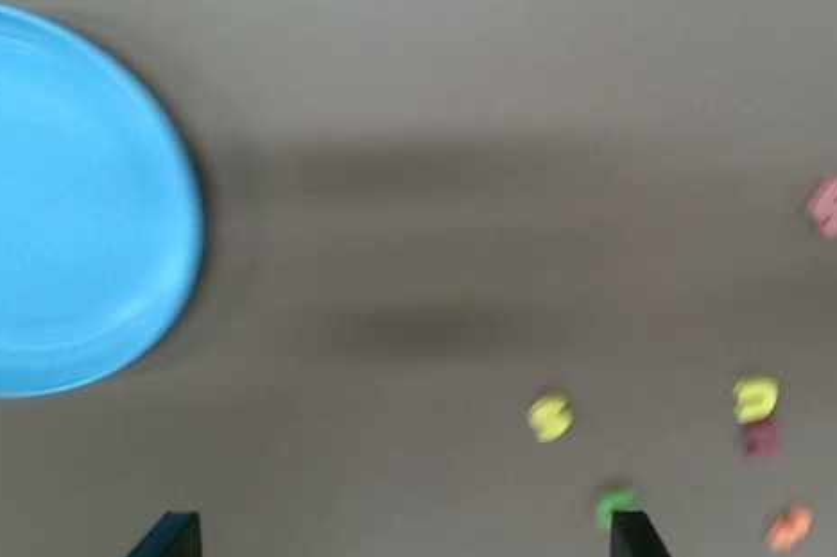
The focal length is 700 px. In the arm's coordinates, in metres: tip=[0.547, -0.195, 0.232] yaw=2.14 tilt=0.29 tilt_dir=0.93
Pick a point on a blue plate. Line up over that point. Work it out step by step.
Blue plate: pixel (38, 215)
Spot straight below the gripper: (387, 229)
Gap right in the picture ≈ -0.180 m
Gap up in the picture ≈ 0.018 m
Picture right, in the arm's axes = (cos(yaw), sin(yaw)) = (cos(2.14), sin(2.14)) = (-0.539, 0.842)
Picture up, in the arm's axes = (-sin(yaw), cos(yaw)) = (-0.842, -0.539)
Move = gap right * picture right + gap up * picture up = -0.180 * (-0.539, 0.842) + 0.018 * (-0.842, -0.539) = (0.082, -0.161) m
Goal = tip + move = (0.547, -0.195) + (0.082, -0.161) = (0.629, -0.356) m
Distance to move = sqrt(0.082^2 + (-0.161)^2) = 0.181 m
Already lined up (within 0.02 m)? 0.181 >= 0.02, so no
